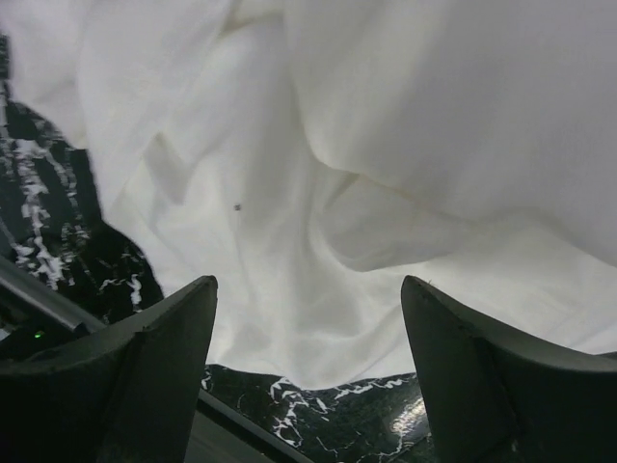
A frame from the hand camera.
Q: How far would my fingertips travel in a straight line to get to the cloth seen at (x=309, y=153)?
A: 0.056 m
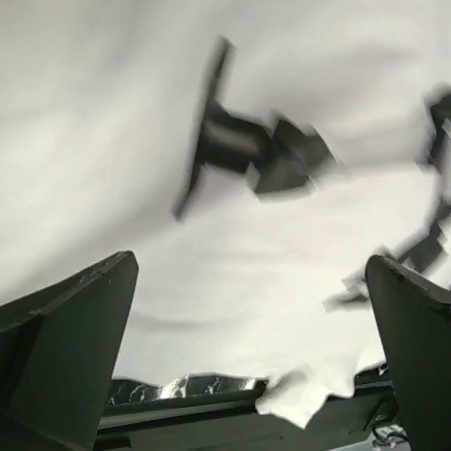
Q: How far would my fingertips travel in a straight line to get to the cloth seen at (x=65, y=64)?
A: 0.180 m
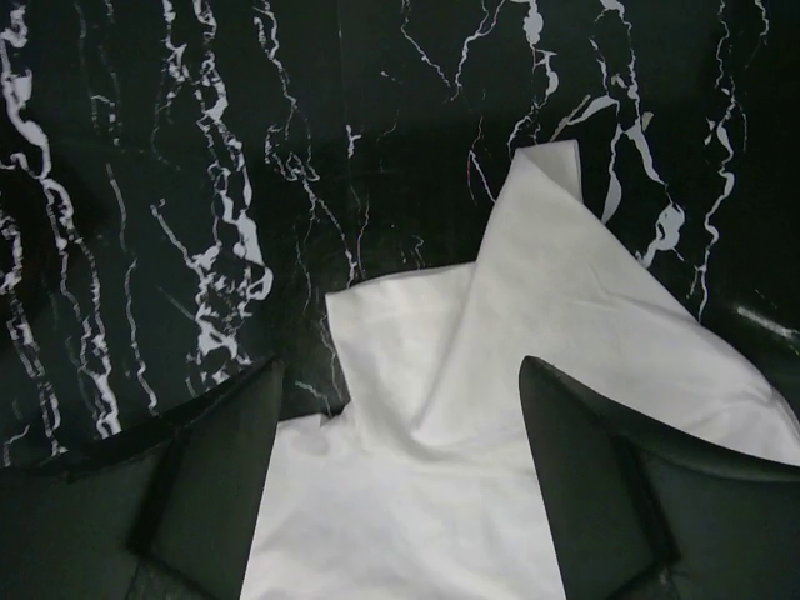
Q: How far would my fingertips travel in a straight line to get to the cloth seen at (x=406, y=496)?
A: 0.166 m
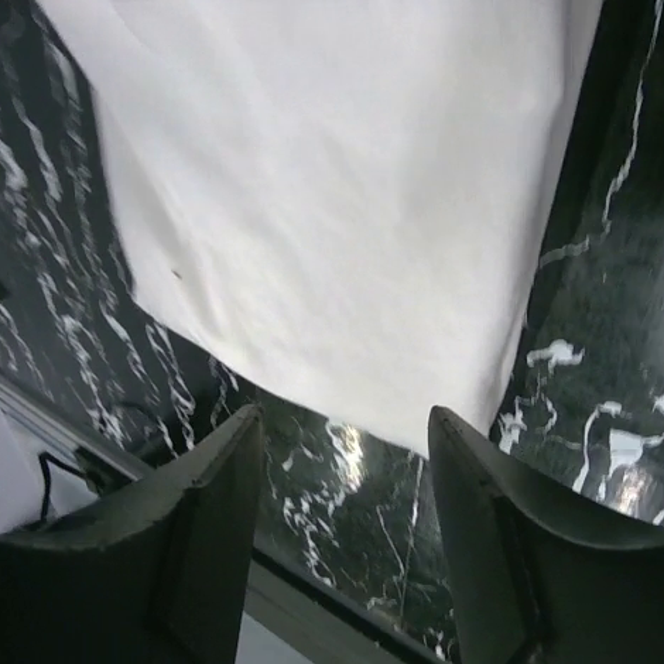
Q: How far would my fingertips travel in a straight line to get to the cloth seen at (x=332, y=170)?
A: 0.097 m
